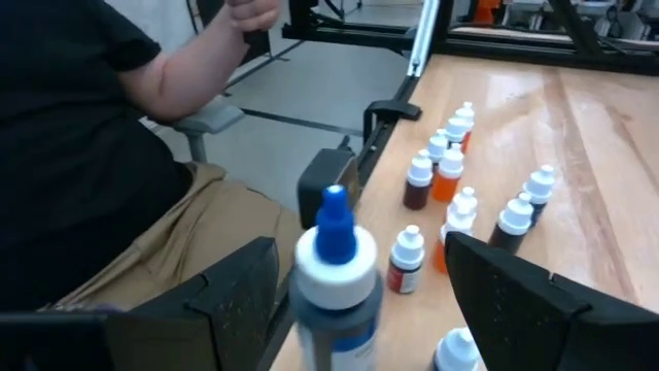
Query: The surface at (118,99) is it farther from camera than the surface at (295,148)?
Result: no
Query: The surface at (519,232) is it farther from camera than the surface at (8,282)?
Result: no
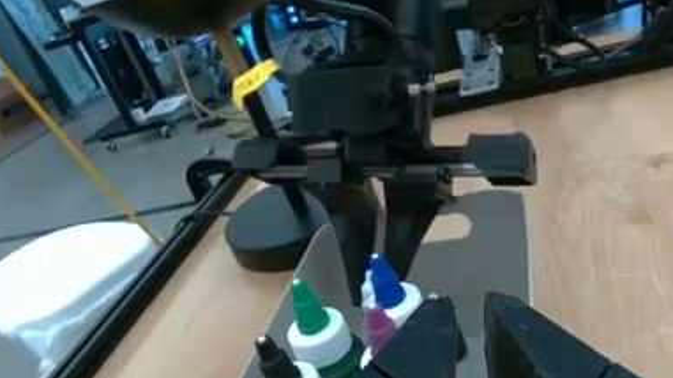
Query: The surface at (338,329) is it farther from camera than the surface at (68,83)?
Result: no
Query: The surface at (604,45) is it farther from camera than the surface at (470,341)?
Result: yes
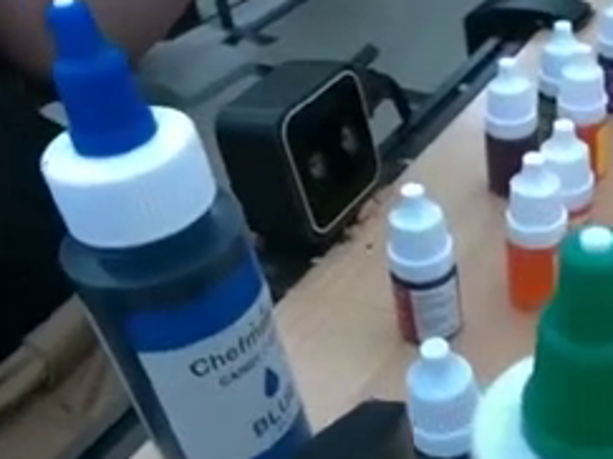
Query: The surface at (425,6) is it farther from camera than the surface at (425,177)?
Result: yes
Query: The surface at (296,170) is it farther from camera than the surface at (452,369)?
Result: yes
